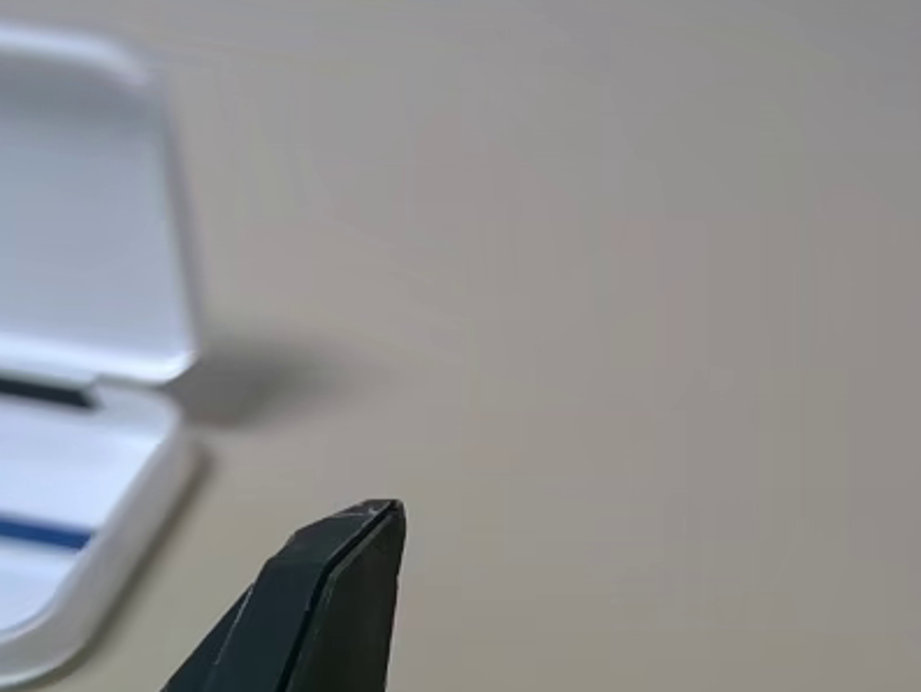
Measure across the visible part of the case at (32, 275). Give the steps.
Physical size ≈ 14.8 cm
Endpoints: (32, 31), (32, 679)
Size in pixels = 679 - 31 = 648 px
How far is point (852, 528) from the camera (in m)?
0.266
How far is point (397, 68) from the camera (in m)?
0.471
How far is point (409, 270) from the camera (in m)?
0.338
